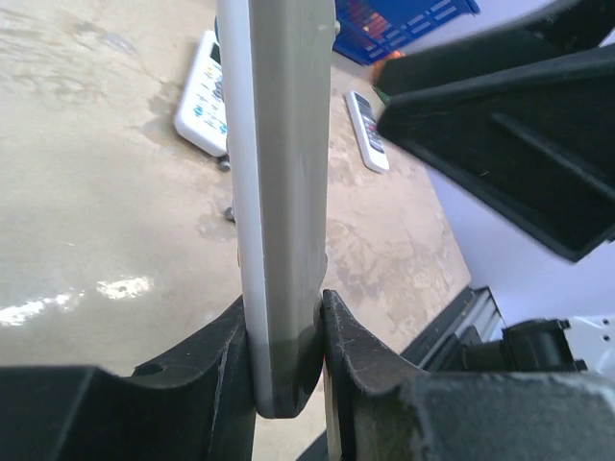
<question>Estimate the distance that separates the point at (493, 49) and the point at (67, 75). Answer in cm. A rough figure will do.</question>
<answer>26</answer>
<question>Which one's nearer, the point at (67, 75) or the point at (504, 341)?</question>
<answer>point at (67, 75)</answer>
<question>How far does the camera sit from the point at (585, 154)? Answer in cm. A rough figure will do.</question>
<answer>12</answer>
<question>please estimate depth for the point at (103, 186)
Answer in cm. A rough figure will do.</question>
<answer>24</answer>
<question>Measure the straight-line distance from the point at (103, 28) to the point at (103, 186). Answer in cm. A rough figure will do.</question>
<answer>14</answer>
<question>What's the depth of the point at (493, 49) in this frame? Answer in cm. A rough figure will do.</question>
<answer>16</answer>
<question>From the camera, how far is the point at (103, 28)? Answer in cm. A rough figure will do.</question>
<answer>28</answer>
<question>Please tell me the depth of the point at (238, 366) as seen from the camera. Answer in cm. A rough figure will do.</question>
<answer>9</answer>
